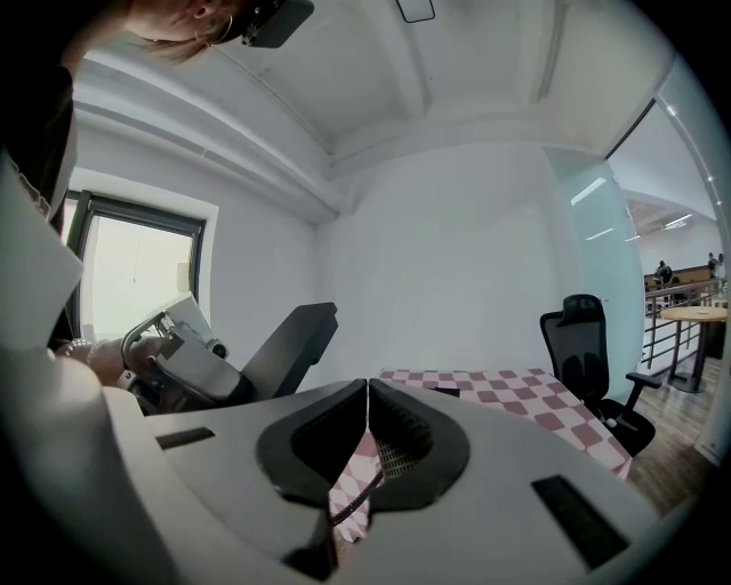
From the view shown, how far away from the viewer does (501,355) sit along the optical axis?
1068 mm

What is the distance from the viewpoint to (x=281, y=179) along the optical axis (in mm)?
1068

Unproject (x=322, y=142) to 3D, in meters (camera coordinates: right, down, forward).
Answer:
(-0.556, -1.916, 1.748)

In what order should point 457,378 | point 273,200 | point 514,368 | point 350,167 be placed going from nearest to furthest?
point 457,378 → point 514,368 → point 273,200 → point 350,167

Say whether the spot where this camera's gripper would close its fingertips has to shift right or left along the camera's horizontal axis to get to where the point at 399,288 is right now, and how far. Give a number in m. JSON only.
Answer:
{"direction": "right", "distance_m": 0.276}

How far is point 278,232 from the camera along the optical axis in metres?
1.36

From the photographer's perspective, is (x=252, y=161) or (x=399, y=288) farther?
(x=399, y=288)

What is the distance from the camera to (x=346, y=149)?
1.74 meters

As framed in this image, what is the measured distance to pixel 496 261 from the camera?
1.10 metres

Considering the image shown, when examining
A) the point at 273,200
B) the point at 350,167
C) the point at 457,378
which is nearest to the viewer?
the point at 457,378

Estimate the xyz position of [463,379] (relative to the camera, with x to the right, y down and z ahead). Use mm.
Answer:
(409, 368, 630)

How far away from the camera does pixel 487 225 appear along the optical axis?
1.12 m

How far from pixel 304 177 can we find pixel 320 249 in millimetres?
751

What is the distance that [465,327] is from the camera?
1.19 m

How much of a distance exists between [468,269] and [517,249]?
0.42m

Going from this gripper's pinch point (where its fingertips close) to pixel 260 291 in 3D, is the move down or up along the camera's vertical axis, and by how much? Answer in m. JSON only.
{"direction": "up", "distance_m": 0.061}

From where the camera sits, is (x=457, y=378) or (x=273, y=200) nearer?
(x=457, y=378)

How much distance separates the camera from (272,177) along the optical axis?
1.00 m

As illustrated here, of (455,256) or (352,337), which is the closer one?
(455,256)

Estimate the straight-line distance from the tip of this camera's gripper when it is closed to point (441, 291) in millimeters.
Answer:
1303

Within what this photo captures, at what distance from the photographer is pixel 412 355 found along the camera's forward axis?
1.35 metres

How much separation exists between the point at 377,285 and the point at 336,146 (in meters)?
1.90

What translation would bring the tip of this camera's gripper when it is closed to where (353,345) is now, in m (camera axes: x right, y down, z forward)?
(-0.115, 0.443, 1.474)

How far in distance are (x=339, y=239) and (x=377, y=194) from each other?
0.56 metres

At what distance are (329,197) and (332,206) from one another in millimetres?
148

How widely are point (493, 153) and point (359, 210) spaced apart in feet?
4.43

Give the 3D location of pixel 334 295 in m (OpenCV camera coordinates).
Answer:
(-0.316, 0.024, 1.665)
